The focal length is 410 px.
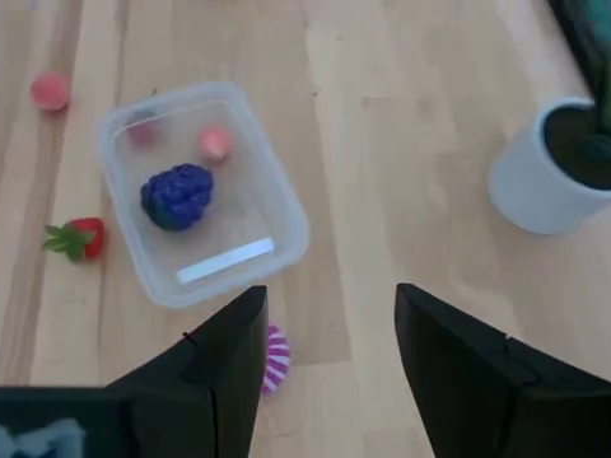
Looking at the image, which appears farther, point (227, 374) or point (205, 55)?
point (205, 55)

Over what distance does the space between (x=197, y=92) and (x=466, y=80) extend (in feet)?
0.932

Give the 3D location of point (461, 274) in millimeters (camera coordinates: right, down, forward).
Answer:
(132, 38, 353)

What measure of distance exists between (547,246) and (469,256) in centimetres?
7.6

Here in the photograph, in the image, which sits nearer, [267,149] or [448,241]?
[267,149]

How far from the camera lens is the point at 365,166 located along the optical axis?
1.264 ft

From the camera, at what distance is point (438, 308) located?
8.9cm

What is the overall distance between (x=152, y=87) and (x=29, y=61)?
124 mm

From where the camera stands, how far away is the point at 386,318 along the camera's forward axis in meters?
0.330

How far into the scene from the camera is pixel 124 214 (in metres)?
0.284

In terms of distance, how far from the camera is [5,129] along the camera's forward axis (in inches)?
14.14

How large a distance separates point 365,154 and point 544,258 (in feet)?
0.598

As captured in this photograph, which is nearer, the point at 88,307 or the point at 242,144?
the point at 88,307

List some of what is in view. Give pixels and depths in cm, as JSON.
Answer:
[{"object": "purple berry", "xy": [177, 195], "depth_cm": 30.2}]

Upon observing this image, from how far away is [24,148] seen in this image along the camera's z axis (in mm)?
354

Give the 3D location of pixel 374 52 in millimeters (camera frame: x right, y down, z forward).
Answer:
(74, -189, 444)

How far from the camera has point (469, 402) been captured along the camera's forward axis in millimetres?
70

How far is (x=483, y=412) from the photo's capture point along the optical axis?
0.066 metres
